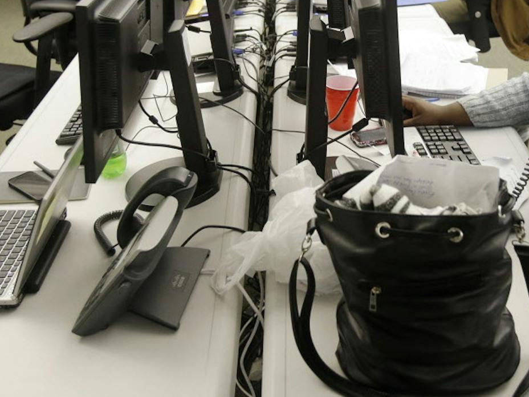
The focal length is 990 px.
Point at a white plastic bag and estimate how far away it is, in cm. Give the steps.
Position in the image: (280, 237)
Edges: (220, 294), (321, 180)
Apparent size = √((321 − 220)² + (294 − 180)²) = 152 px
True size ≈ 26.4 cm
Distance = focal length × true size / apparent size = 990 × 26.4 / 152 = 171.9 cm
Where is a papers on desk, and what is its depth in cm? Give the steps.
Position in the image: (439, 65)
Edges: (399, 50), (485, 81)
Apparent size = √((485 − 399)² + (81 − 50)²) = 91 px
True size ≈ 23.0 cm
Distance = focal length × true size / apparent size = 990 × 23.0 / 91 = 250.2 cm
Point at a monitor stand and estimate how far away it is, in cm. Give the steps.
Position in the image: (186, 126)
Edges: (177, 19), (188, 206)
Apparent size = √((188 − 177)² + (206 − 19)²) = 187 px
True size ≈ 36.8 cm
Distance = focal length × true size / apparent size = 990 × 36.8 / 187 = 194.8 cm
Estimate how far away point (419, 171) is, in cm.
149.6
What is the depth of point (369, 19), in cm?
165.6
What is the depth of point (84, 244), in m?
1.815
